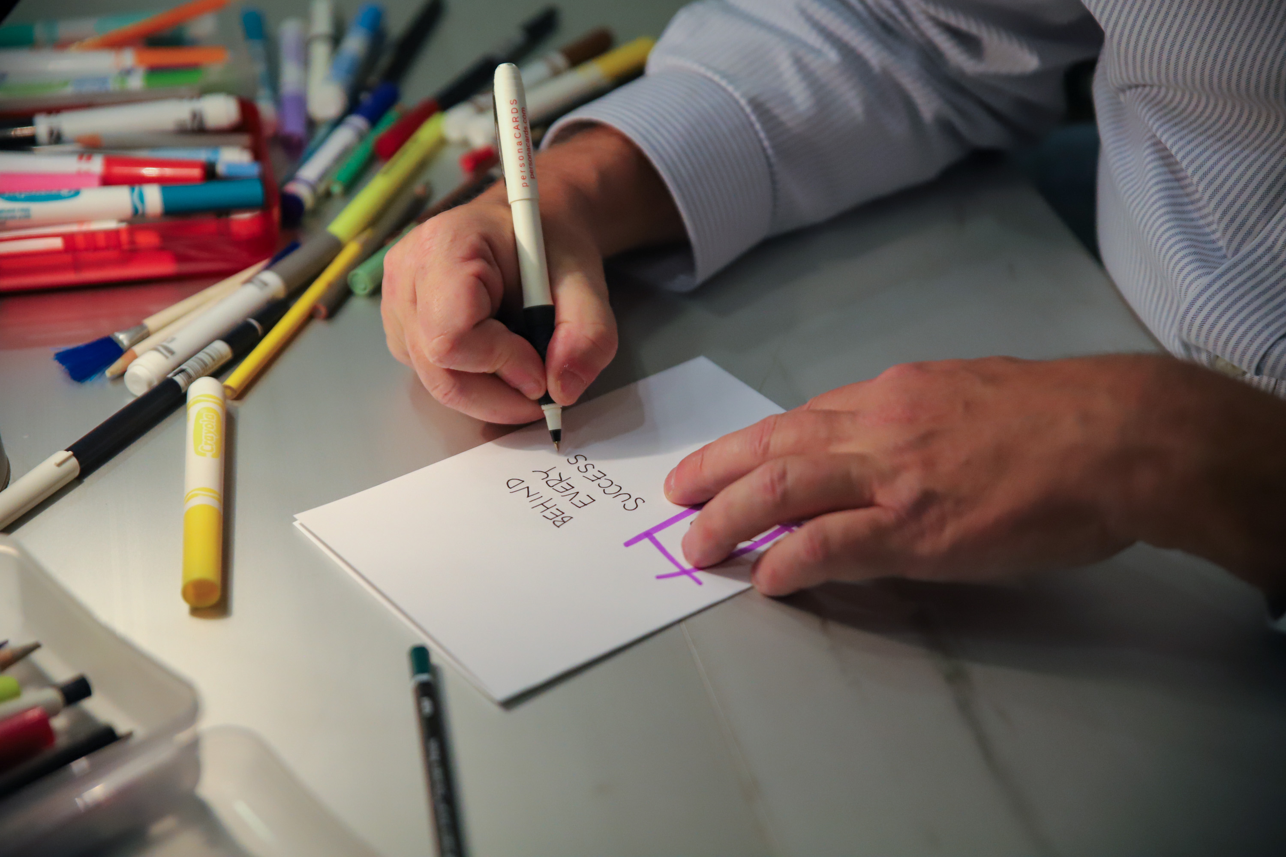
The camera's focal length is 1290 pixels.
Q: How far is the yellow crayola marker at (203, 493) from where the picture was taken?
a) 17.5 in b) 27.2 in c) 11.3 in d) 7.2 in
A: a) 17.5 in
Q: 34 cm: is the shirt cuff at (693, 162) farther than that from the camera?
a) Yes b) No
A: a) Yes
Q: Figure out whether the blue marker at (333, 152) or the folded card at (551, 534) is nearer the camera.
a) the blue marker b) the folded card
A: b) the folded card
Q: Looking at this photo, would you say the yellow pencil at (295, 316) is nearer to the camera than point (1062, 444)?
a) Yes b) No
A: b) No
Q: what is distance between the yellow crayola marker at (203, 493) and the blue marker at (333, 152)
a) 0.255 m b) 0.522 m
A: a) 0.255 m
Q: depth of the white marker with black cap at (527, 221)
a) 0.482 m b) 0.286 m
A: a) 0.482 m
